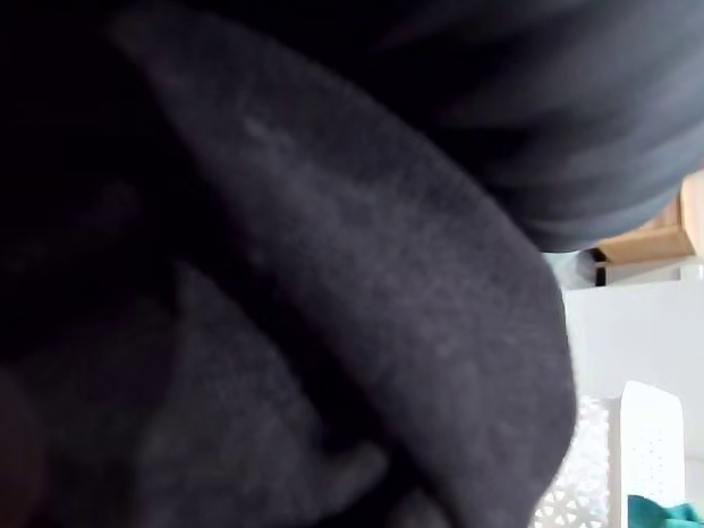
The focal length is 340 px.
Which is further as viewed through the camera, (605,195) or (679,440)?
(679,440)

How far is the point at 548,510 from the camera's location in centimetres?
30.1

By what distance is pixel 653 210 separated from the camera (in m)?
0.07

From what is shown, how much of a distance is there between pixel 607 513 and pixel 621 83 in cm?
36.0

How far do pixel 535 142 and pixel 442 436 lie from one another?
5.0 centimetres

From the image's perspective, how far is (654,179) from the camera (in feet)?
0.21

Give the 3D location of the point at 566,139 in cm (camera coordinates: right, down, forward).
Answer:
(3.5, -2.1, 5.7)

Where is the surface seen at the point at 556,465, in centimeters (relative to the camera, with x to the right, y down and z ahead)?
(4.0, 3.9, 6.5)

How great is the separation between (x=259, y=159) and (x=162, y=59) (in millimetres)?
19

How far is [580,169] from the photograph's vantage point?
0.06 m

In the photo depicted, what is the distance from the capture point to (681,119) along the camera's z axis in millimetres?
54

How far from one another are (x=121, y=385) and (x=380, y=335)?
0.04 meters

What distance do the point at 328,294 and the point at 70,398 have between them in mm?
38

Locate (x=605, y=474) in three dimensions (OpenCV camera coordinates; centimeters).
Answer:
(21.2, 17.6, 27.5)

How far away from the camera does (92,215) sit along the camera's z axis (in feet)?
0.19

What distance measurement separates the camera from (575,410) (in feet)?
0.22

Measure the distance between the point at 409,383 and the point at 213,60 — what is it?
5.4 cm

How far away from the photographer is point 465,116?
0.06m

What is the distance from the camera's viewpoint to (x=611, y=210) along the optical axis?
68mm

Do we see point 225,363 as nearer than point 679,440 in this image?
Yes

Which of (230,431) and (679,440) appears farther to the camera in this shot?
(679,440)
